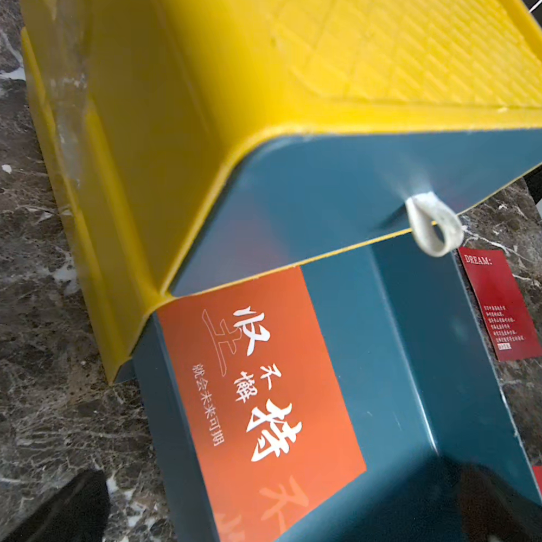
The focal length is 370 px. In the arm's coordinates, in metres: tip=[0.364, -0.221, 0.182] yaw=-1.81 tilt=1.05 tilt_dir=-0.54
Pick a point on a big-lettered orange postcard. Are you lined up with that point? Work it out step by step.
Big-lettered orange postcard: pixel (257, 389)
Where the gripper would land, going straight down: (154, 490)
Offset right in the picture ≈ 0.032 m
Offset up in the picture ≈ 0.043 m
Picture right, in the arm's axes = (cos(yaw), sin(yaw)) = (cos(-1.81), sin(-1.81)) = (-0.237, -0.972)
Picture up, in the arm's axes = (-sin(yaw), cos(yaw)) = (0.972, -0.237)
Move = offset right · picture right + offset up · picture up = 0.032 · (-0.237, -0.972) + 0.043 · (0.972, -0.237) = (0.034, -0.041) m
New position = tip + move = (0.364, -0.221) + (0.034, -0.041) = (0.398, -0.262) m
Distance to move = √(0.034² + (-0.041)²) = 0.053 m
Lined up (within 0.02 m)? 0.053 ≥ 0.02, so no
